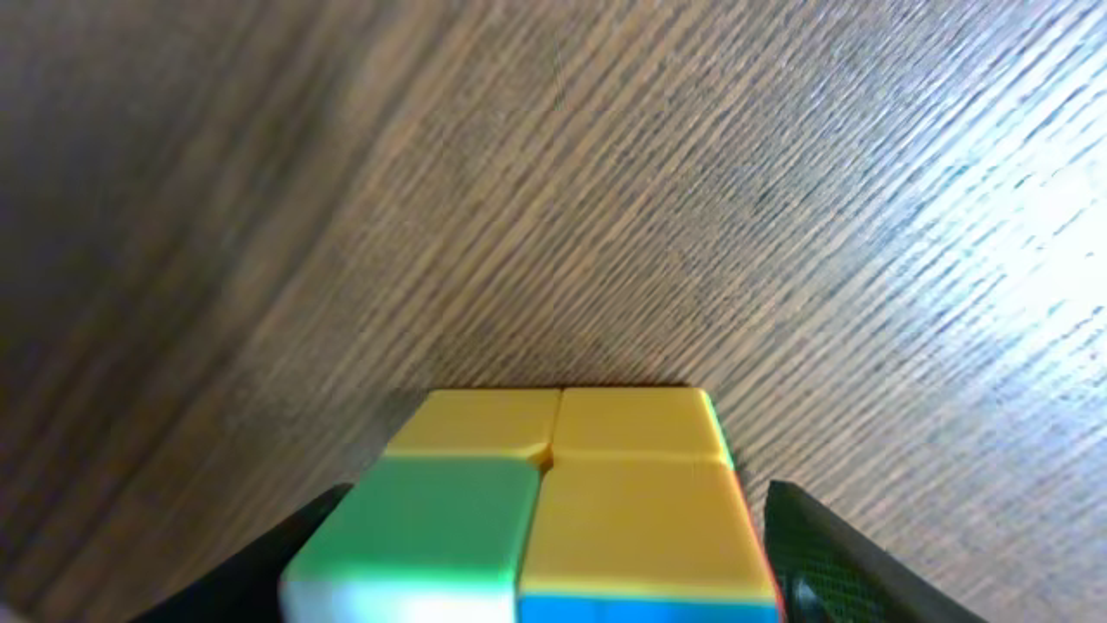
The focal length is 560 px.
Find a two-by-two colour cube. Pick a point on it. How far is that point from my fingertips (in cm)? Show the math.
Where the fingertips would meet: pixel (547, 515), depth ≈ 9.5 cm
Two-by-two colour cube: pixel (543, 509), depth ≈ 6.7 cm
Ahead = object depth − fingertip depth = 6.7 − 9.5 = -2.8 cm
Right of the fingertips ≈ 0.0 cm
Down from the fingertips ≈ -1.1 cm
Distance = √(ahead² + right² + down²) = √((-2.8)² + 0.0² + (-1.1)²) = 3.0 cm
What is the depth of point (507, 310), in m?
0.098
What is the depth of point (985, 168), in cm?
8.4
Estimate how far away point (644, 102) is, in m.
0.087
